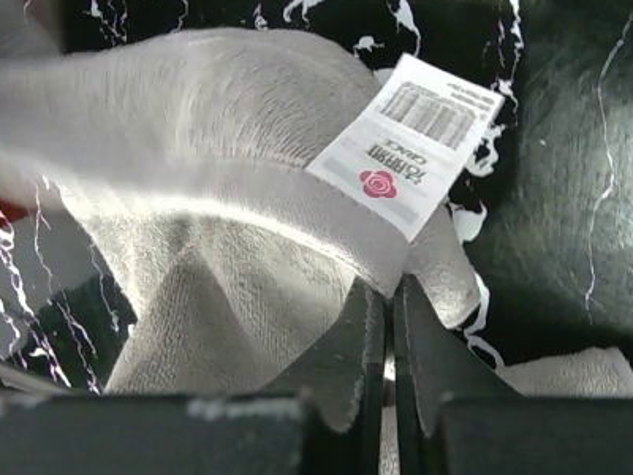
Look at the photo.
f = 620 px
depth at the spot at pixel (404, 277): 139 mm
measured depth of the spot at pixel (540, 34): 197 mm
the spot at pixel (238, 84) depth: 193 mm
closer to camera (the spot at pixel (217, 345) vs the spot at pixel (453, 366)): The spot at pixel (453, 366)
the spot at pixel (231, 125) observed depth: 186 mm
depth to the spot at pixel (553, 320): 248 mm
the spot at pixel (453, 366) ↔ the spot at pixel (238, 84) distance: 131 mm
